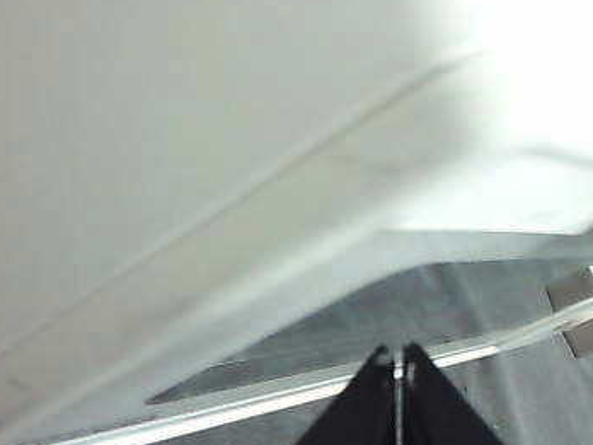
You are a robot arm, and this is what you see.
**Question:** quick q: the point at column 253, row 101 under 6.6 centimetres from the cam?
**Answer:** No.

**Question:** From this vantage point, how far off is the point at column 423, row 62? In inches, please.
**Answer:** 3.6 inches.

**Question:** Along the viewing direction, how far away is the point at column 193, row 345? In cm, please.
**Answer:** 13.5 centimetres.

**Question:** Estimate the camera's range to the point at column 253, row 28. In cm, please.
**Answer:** 11.0 centimetres.

